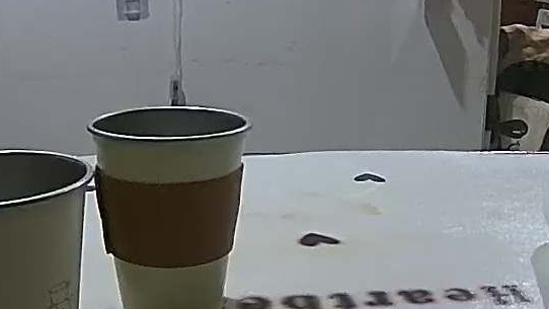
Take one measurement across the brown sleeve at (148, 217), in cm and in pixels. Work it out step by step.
Physical size ≈ 6.8 cm
Endpoints: (101, 219), (236, 215)
Size in pixels = √((236 − 101)² + (219 − 215)²) = 135 px
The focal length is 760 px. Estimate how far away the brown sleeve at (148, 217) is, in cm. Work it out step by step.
Depth = focal length × physical size / size in pixels = 760 × 6.8 / 135 = 38.3 cm
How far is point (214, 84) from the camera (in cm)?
130.2
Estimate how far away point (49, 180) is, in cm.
30.2
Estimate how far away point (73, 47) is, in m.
1.25
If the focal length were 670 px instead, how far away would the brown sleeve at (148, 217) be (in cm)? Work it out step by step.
Depth = focal length × physical size / size in pixels = 670 × 6.8 / 135 = 33.7 cm
